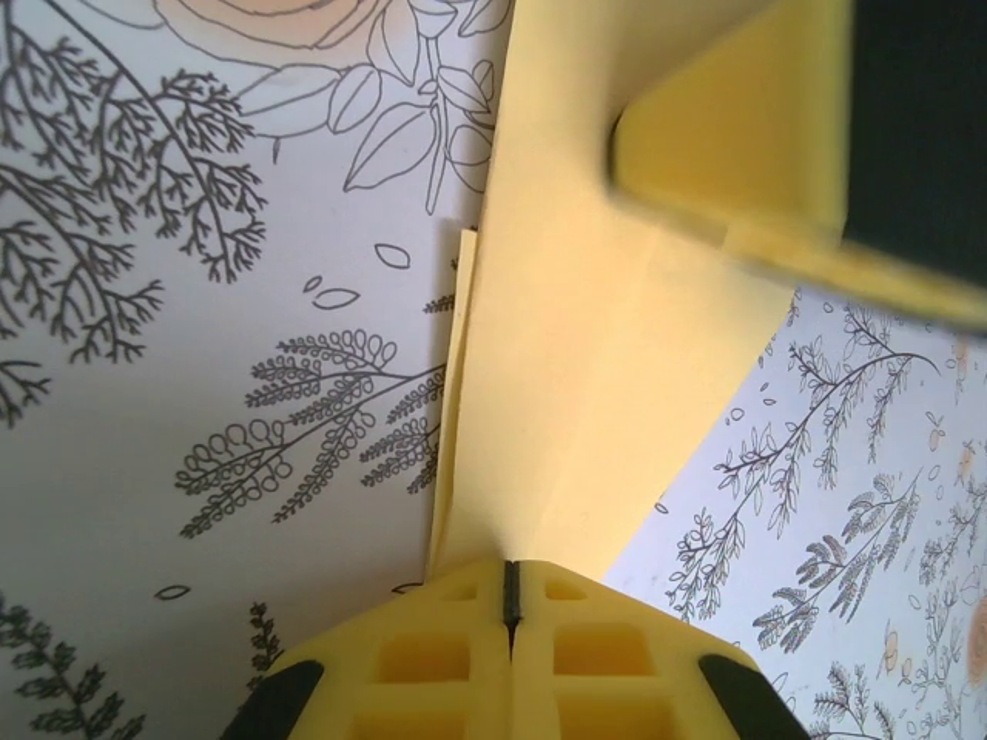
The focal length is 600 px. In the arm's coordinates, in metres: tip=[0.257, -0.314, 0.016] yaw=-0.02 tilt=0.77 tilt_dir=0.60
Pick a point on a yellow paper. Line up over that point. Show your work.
Yellow paper: pixel (619, 332)
Going straight down, the gripper lands at: (496, 583)
Offset right in the picture ≈ 0.027 m
Offset up in the picture ≈ 0.041 m
Picture right, in the arm's axes = (cos(yaw), sin(yaw)) = (cos(-0.02), sin(-0.02)) = (1.000, -0.020)
Picture up, in the arm's axes = (-sin(yaw), cos(yaw)) = (0.020, 1.000)
Move = offset right · picture right + offset up · picture up = 0.027 · (1.000, -0.020) + 0.041 · (0.020, 1.000) = (0.028, 0.040) m
Goal = tip + move = (0.257, -0.314) + (0.028, 0.040) = (0.285, -0.274) m
Distance to move = √(0.028² + 0.040²) = 0.049 m
Lined up before the move (within 0.02 m)? 0.049 ≥ 0.02, so no
